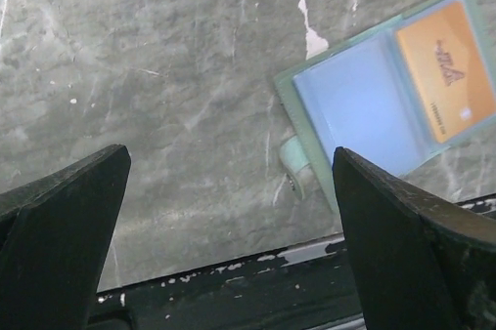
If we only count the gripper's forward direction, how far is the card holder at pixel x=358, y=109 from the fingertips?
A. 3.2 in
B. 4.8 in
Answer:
A. 3.2 in
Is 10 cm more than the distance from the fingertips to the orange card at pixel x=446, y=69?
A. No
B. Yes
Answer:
A. No
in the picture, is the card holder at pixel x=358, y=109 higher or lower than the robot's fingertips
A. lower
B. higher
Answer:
B. higher
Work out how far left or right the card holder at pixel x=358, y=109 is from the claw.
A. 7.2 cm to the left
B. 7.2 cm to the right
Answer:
B. 7.2 cm to the right
